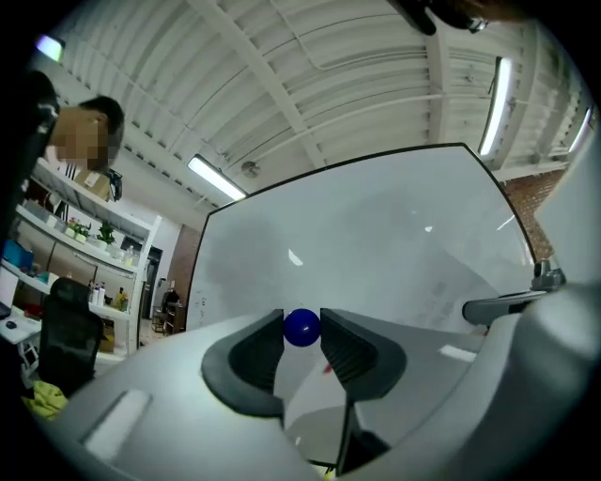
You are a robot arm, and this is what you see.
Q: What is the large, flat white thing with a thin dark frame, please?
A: A whiteboard
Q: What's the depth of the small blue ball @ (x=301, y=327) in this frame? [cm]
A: 9.4 cm
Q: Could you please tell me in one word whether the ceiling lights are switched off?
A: No
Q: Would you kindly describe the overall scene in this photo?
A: This is a wide, fisheye-like view of an indoor workspace, with a robotic gripper in the foreground holding something between its dark jaws. A big white board fills the middle, beneath a white ceiling with beams and long bright lights. On the left there are shelves with plants and bottles, a black chair, and a person whose face is blurred.
